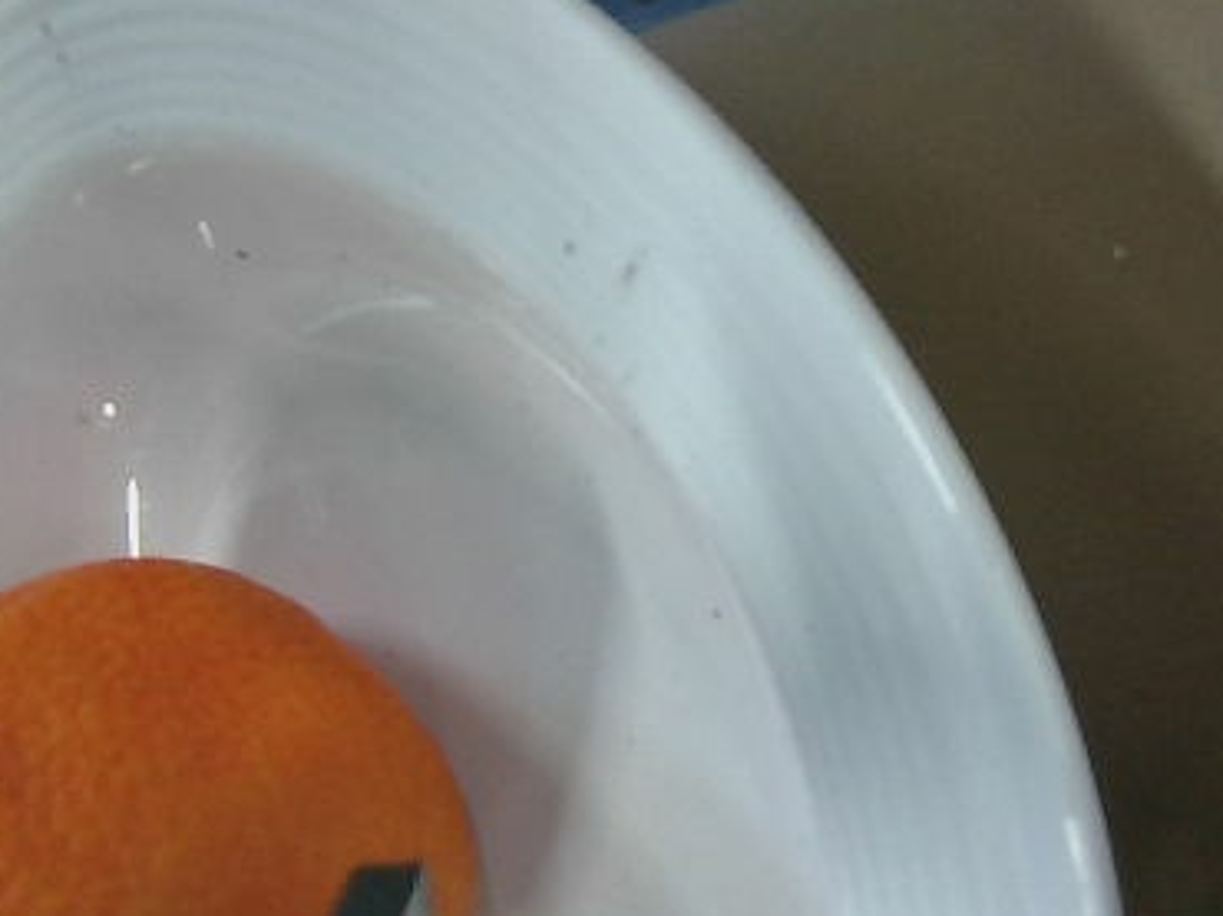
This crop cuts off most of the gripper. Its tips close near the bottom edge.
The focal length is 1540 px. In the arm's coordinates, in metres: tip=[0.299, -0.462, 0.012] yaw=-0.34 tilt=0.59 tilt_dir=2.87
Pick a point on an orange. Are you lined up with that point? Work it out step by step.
Orange: pixel (127, 851)
Spot straight below the gripper: (837, 907)
Gap right in the picture ~ -0.068 m
Gap up in the picture ~ 0.004 m
Picture right, in the arm's axes = (cos(yaw), sin(yaw)) = (cos(-0.34), sin(-0.34)) = (0.943, -0.333)
Picture up, in the arm's axes = (-sin(yaw), cos(yaw)) = (0.333, 0.943)
Move = gap right * picture right + gap up * picture up = -0.068 * (0.943, -0.333) + 0.004 * (0.333, 0.943) = (-0.063, 0.026) m
Goal = tip + move = (0.299, -0.462) + (-0.063, 0.026) = (0.236, -0.436) m
Length of the move = sqrt((-0.063)**2 + 0.026**2) = 0.068 m
Lined up (within 0.02 m)? 0.068 >= 0.02, so no
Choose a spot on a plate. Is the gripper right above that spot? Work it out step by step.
Plate: pixel (751, 421)
Spot straight below the gripper: (837, 907)
Gap right in the picture ~ 0.001 m
Gap up in the picture ~ 0.054 m
Picture right, in the arm's axes = (cos(yaw), sin(yaw)) = (cos(-0.34), sin(-0.34)) = (0.943, -0.333)
Picture up, in the arm's axes = (-sin(yaw), cos(yaw)) = (0.333, 0.943)
Move = gap right * picture right + gap up * picture up = 0.001 * (0.943, -0.333) + 0.054 * (0.333, 0.943) = (0.019, 0.051) m
Goal = tip + move = (0.299, -0.462) + (0.019, 0.051) = (0.318, -0.411) m
Length of the move = sqrt(0.019**2 + 0.051**2) = 0.054 m
Lined up (within 0.02 m)? 0.054 >= 0.02, so no
